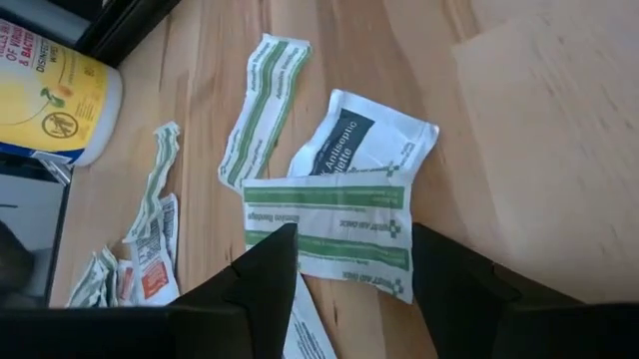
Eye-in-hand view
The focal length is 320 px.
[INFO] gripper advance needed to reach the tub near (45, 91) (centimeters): 17.4
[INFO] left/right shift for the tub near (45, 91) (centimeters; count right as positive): -23.9
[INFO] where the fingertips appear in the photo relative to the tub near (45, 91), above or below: below
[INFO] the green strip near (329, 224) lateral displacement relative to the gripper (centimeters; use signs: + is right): -0.8
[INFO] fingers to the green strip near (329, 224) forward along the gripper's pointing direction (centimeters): 1.9
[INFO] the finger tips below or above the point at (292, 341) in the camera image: above
